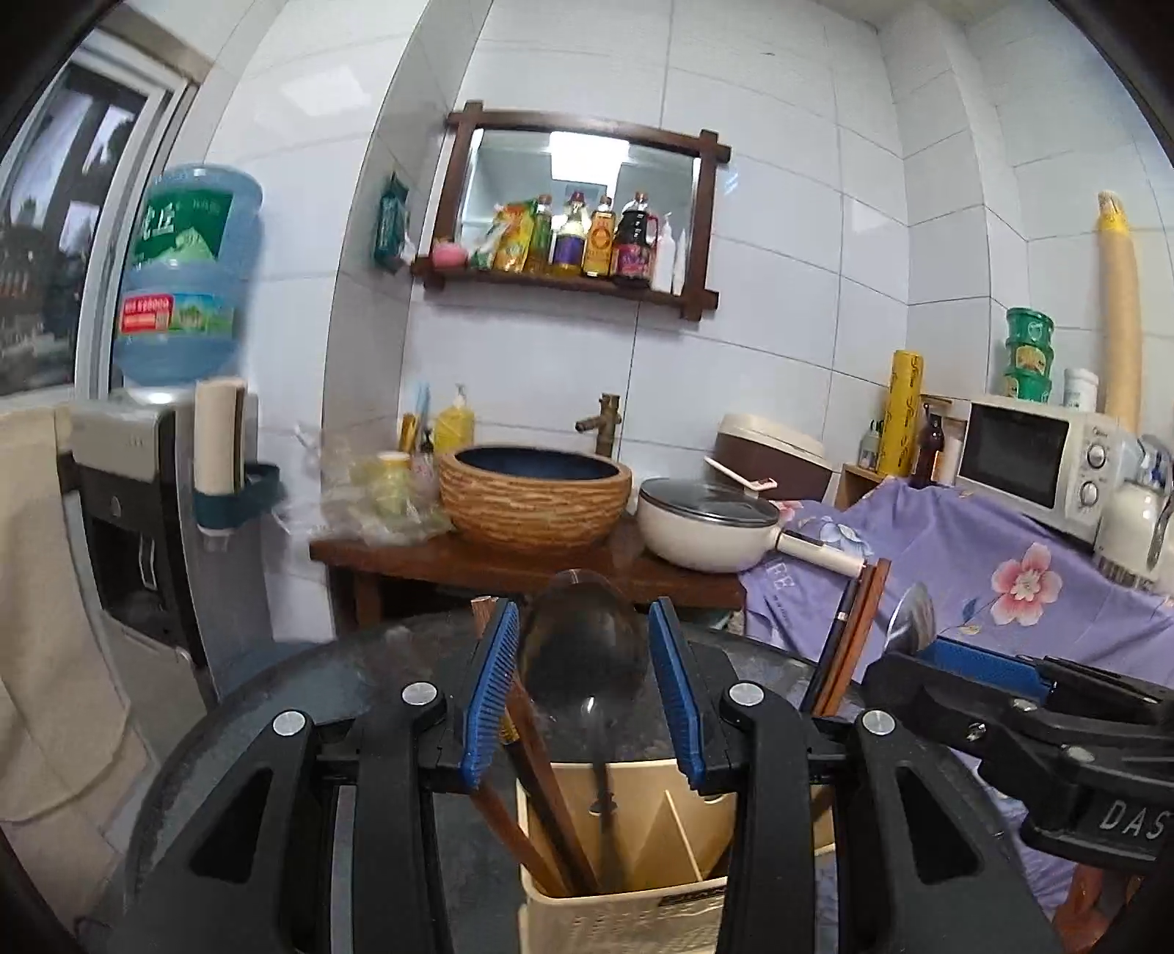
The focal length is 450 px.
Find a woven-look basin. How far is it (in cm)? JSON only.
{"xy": [536, 492], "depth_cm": 73.7}
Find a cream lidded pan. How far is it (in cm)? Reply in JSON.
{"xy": [709, 533], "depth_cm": 75.7}
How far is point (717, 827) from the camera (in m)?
0.191
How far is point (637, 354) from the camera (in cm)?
111.9
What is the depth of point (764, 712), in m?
0.071
